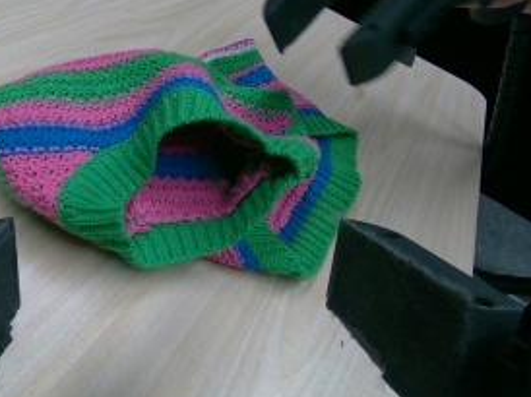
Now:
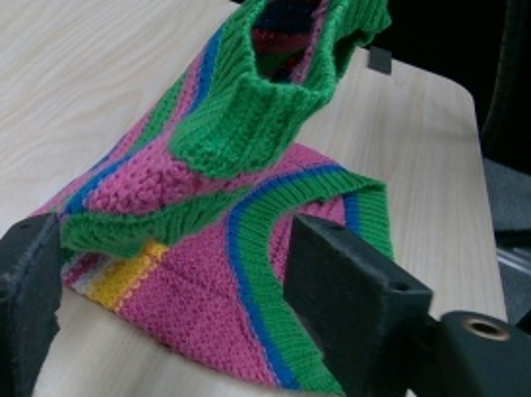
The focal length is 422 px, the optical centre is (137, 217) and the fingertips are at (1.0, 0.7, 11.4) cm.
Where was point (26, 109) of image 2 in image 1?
[67, 20]
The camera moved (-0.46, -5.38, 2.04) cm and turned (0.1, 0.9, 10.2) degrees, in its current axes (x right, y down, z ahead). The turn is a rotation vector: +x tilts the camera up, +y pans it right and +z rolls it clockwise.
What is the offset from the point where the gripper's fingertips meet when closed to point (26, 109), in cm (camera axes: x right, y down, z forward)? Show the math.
In image 1: (67, 20)
Lens distortion: small
Without the rotation = (67, 20) rotated by (-0.1, -0.9, -10.2) degrees = (26, 36)
Parallax in y = 36 - 109 = -73 px
Pixels from centre = 36 - 217 = -181 px
Depth = (focal length * move down - pixels from centre * move ahead) / parallax = (422 * (-5.38) - (-181) * 2.04) / (-73) = (-2270.36 - (-369.24)) / (-73) = -1901.12 / (-73) = 26.0 cm
Right of the camera = (x - centre x) * depth / focal length = (26 - 137) * 26.0 / 422 = -6.8 cm
Down from the camera = (y - centre y) * depth / focal length = (109 - 217) * 26.0 / 422 = -6.7 cm
Offset = (right, down, depth) - fingertips = (-6.8, -6.7, 26.0) - (1.0, 0.7, 11.4) = (-7.8, -7.4, 14.6) cm
Is that point where the fingertips would close? no
